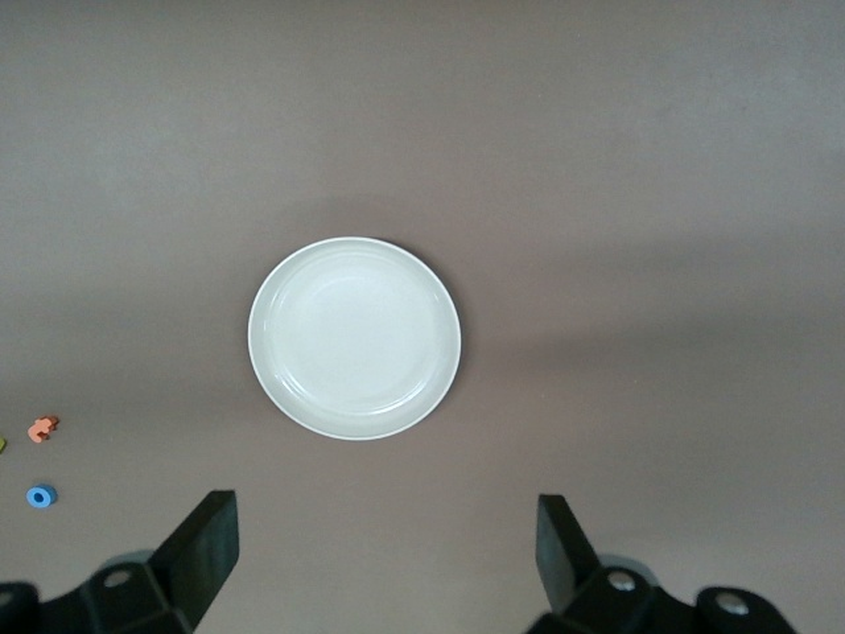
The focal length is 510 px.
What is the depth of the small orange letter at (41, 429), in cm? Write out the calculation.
True span ≈ 3.4 cm
Edges: (32, 441), (52, 416)
Apparent span = √((52 - 32)² + (441 - 416)²) = 32 px
Depth = focal length × true span / apparent span = 510 × 3.4 / 32 = 54.2 cm
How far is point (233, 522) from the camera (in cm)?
14.7
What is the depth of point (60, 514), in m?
0.557
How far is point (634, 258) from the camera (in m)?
0.479
